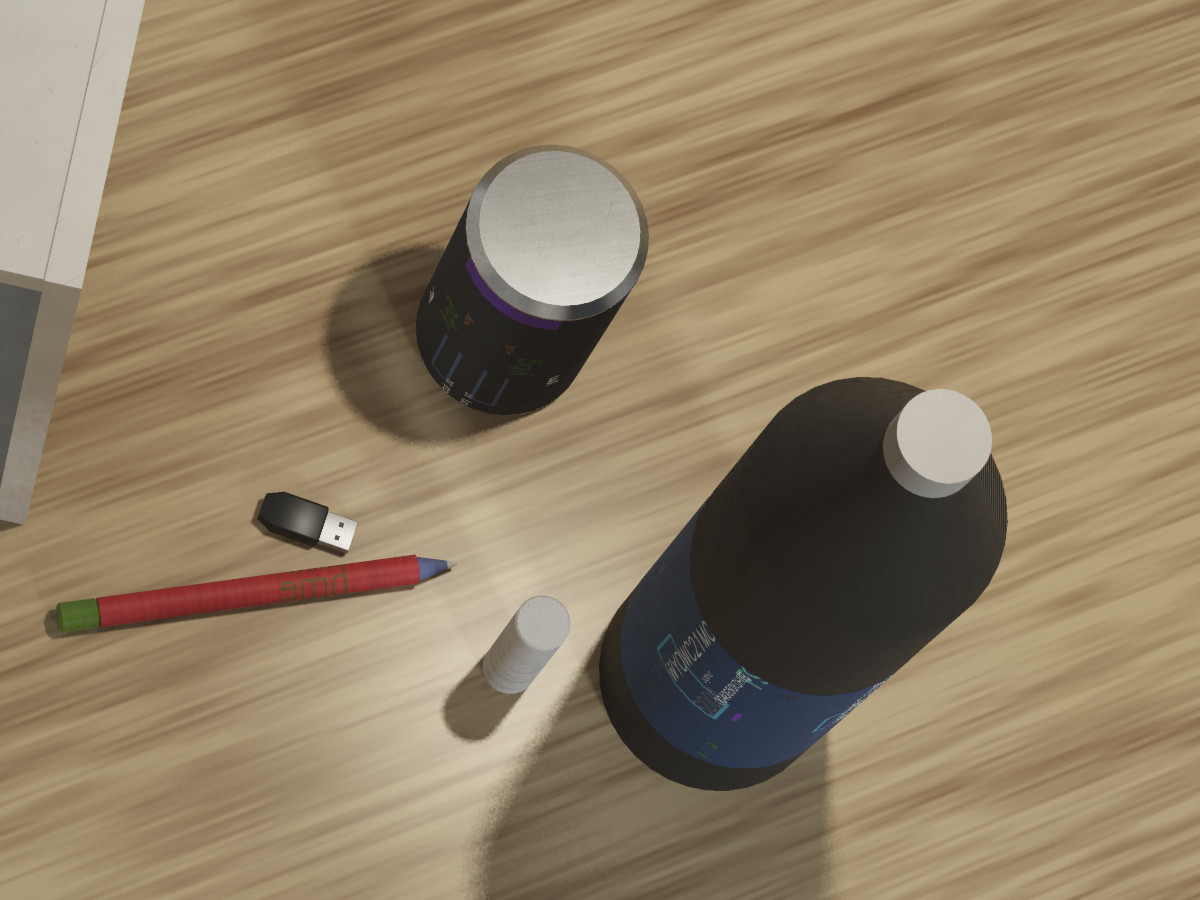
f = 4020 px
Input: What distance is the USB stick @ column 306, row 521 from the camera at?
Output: around 1.49 m
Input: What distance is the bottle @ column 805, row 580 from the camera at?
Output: around 1.27 m
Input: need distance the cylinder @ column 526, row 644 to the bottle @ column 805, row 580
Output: around 0.18 m
